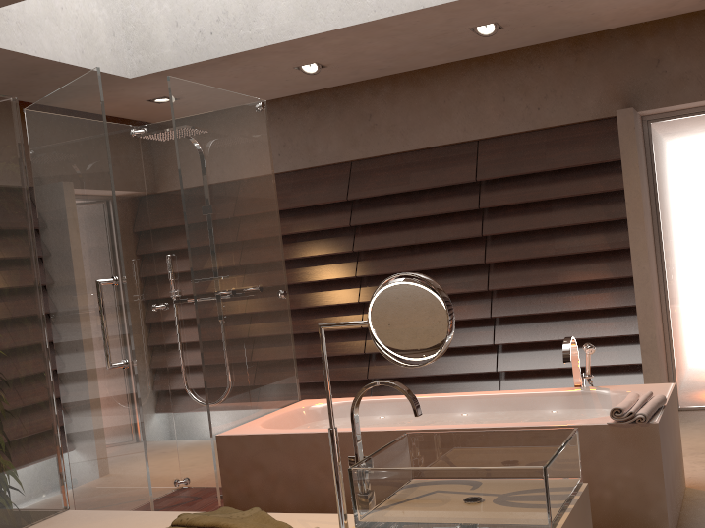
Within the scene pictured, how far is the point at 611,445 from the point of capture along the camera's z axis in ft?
11.0

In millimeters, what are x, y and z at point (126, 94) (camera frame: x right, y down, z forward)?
(-1476, -1102, 5756)

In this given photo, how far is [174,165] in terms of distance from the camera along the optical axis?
5.19 metres

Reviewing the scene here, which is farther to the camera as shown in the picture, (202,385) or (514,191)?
(514,191)

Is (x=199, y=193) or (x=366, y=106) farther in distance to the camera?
(x=366, y=106)

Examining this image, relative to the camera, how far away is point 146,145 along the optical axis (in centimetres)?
526

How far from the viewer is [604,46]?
5.70m

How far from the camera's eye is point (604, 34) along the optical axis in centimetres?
569

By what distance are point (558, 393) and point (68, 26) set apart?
129 inches

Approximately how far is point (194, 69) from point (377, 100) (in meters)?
1.56

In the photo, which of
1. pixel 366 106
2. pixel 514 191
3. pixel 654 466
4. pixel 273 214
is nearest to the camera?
pixel 654 466

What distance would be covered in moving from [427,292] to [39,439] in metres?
1.38

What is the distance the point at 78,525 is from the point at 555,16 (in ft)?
12.7

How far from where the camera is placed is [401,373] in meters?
6.30

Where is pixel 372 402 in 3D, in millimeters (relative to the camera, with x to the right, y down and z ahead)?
(106, 744, 4651)

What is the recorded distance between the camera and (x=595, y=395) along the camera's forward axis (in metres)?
4.15

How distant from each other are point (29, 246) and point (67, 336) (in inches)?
76.2

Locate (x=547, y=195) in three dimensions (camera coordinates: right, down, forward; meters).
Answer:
(1.30, -0.46, 5.82)

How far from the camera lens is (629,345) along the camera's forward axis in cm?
569

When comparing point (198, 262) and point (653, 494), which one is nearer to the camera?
point (653, 494)

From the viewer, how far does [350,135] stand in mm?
6462

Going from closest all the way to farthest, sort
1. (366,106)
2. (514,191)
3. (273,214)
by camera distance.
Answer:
(273,214) → (514,191) → (366,106)

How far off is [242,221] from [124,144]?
108cm
